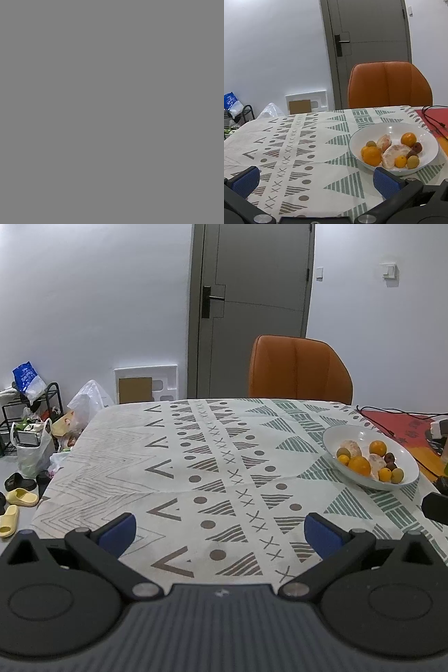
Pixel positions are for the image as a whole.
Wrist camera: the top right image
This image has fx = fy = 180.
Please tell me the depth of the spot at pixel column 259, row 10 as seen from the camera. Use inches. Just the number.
64
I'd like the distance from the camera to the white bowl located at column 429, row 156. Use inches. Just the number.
13
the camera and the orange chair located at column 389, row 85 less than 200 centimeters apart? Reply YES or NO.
YES.
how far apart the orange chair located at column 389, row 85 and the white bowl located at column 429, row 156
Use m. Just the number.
0.67
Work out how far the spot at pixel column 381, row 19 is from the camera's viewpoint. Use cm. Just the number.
165
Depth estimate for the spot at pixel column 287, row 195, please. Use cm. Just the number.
30
